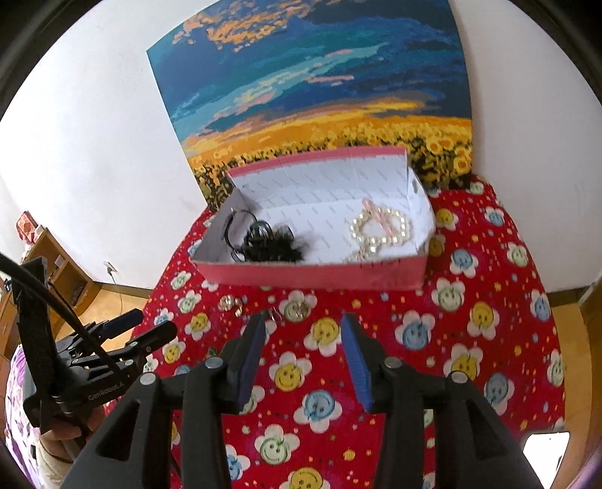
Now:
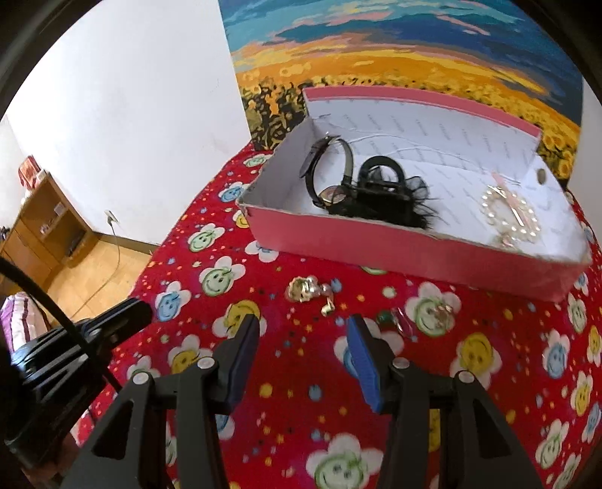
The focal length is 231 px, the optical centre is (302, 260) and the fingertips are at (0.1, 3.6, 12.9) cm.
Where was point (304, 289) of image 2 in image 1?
[227, 303]
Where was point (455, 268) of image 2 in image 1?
[313, 280]
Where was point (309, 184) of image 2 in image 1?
[228, 243]
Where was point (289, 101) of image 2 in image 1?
[224, 175]
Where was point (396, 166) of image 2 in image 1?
[267, 225]
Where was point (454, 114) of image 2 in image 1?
[329, 163]
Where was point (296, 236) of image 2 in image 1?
[221, 275]
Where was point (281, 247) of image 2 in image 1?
[219, 281]
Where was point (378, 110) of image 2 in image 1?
[276, 175]
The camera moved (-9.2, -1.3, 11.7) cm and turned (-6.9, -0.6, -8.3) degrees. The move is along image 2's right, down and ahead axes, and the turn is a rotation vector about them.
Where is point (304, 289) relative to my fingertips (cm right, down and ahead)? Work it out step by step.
Match in image 1: (227, 303)
Lens distortion: small
Corrected for the turn = (227, 303) rotated by (6.9, 0.6, 8.3) degrees = (227, 264)
Parallax in x = 227 - 304 = -77 px
Pixels from centre = 227 - 302 = -75 px
Depth = (focal length * move right - pixels from centre * move ahead) / parallax = (231 * (-9.2) - (-75) * 11.7) / (-77) = (-2125.2 - (-877.5)) / (-77) = -1247.7 / (-77) = 16.2 cm
Right of the camera = (x - centre x) * depth / focal length = (304 - 302) * 16.2 / 231 = 0.1 cm
Down from the camera = (y - centre y) * depth / focal length = (289 - 260) * 16.2 / 231 = 2.0 cm
From the fingertips = (right, down, depth) - fingertips = (0.1, 2.0, 16.2) - (0.1, 3.6, 12.9) = (0.0, -1.6, 3.3) cm
Between the fingers? no
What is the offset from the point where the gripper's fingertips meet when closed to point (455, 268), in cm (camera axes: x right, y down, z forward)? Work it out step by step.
Match in image 1: (313, 280)
Lens distortion: too large to triangulate
Depth by eye ≈ 12.1 cm
Right of the camera ≈ 9.6 cm
Down from the camera ≈ 0.5 cm
From the fingertips = (right, down, depth) - fingertips = (9.6, 0.5, 12.1) - (0.1, 3.6, 12.9) = (9.5, -3.1, -0.8) cm
Between the fingers? no
